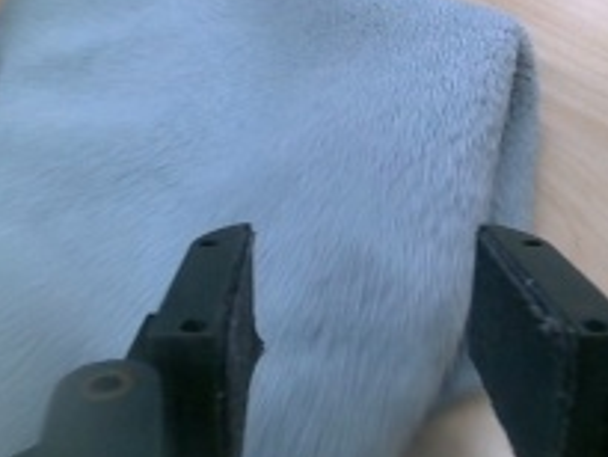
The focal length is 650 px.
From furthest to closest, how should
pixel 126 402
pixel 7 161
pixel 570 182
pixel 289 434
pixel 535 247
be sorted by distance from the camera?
pixel 7 161, pixel 570 182, pixel 289 434, pixel 535 247, pixel 126 402

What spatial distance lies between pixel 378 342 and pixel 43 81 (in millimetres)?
193

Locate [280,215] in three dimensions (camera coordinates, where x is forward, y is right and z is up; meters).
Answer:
(0.193, -0.007, 0.004)

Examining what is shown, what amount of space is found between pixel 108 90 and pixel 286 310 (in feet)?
0.441

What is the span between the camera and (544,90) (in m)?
0.209

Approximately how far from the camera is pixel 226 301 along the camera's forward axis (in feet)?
0.270

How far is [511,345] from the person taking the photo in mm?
87

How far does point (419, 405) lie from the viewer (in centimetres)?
15.1

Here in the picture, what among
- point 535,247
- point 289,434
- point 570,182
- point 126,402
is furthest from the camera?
point 570,182

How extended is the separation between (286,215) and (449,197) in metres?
0.048

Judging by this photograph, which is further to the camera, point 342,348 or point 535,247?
point 342,348

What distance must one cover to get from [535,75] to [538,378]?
0.158 meters

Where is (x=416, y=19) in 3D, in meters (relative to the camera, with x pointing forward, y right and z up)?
(0.219, 0.038, 0.071)

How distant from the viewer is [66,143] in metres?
0.242

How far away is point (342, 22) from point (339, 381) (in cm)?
13.5

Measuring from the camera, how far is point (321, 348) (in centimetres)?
16.3

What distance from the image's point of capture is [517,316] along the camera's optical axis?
8.4 cm

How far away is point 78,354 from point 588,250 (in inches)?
5.78

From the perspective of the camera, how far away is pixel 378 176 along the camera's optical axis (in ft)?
0.609

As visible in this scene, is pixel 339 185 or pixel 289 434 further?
pixel 339 185

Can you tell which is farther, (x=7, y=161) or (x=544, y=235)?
(x=7, y=161)

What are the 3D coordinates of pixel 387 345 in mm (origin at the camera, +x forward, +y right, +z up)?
(157, 20, -29)

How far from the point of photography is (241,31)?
0.253 meters
